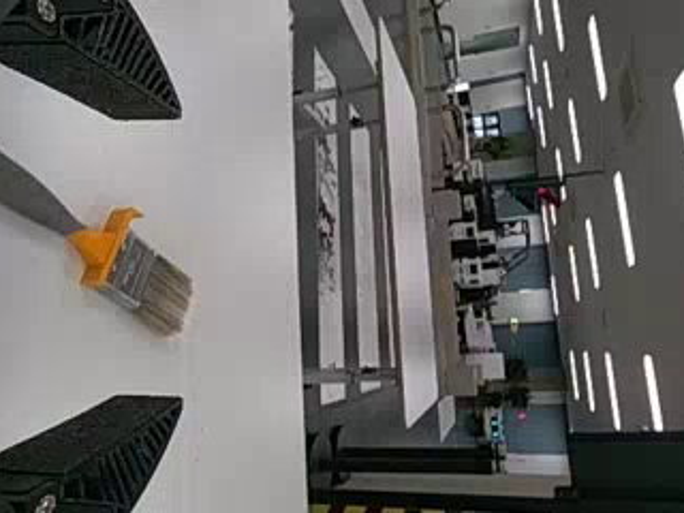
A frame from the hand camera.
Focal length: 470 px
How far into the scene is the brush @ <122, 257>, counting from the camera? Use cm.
About 32.0cm
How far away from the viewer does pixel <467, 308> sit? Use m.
About 9.216m
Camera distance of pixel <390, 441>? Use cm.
About 375.6cm
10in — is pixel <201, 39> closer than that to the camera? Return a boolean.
False
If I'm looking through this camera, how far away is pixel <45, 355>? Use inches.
About 11.0in
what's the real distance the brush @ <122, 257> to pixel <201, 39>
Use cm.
About 26.7cm
